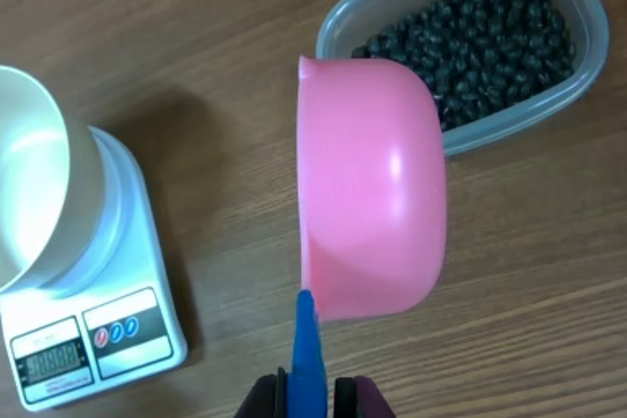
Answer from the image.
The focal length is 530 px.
### How long is the pink plastic scoop at x=373, y=182 in reality? A rough figure will do.
The actual length of the pink plastic scoop at x=373, y=182 is close to 6 cm.

### What depth does the camera see the white scale at x=90, y=326 at? A rough figure will do.
From the viewpoint of this photo, the white scale at x=90, y=326 is 41 cm away.

### Work out which of the display at x=54, y=361 and the pink plastic scoop at x=373, y=182 is closer to the camera.
Of the pink plastic scoop at x=373, y=182 and the display at x=54, y=361, the one nearer the lens is the pink plastic scoop.

### teleop here, will the pink plastic scoop at x=373, y=182 fit between the pads at 1.7 cm open? True or false?
False.

